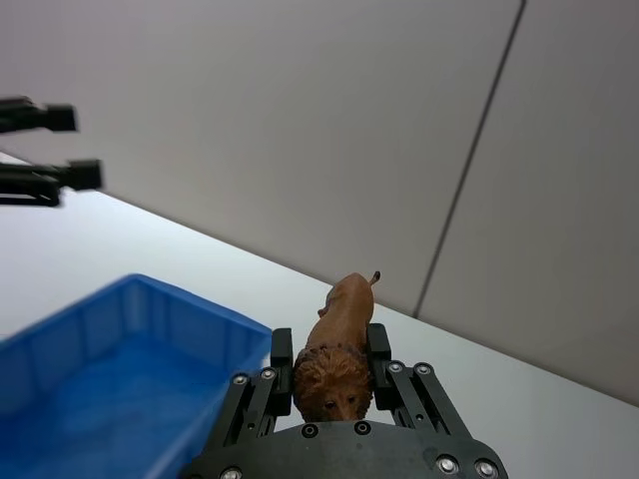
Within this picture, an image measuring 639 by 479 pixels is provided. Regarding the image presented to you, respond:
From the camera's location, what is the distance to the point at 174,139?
2.130ft

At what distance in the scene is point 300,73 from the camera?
20.59 inches

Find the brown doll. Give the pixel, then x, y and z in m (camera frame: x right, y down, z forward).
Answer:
(339, 344), at (0.009, 0.040, 0.149)

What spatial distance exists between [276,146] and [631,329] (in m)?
0.506

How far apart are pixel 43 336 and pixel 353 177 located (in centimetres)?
39.0

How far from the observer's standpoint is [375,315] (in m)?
0.552

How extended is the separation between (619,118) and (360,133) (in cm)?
27.7

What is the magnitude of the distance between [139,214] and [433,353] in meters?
0.535

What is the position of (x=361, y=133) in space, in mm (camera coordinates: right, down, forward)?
(58, -140, 515)

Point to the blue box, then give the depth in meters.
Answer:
(111, 310), 0.395 meters

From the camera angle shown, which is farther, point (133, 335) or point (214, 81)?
point (214, 81)

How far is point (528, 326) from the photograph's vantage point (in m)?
0.509

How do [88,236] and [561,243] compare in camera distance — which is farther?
[88,236]

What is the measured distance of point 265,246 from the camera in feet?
2.127

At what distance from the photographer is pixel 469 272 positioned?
518 mm

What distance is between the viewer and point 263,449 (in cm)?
9.9

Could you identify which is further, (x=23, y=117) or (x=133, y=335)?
(x=133, y=335)

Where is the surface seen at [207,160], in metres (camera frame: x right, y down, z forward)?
(-0.179, -0.130, 0.637)

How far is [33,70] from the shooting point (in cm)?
72.9
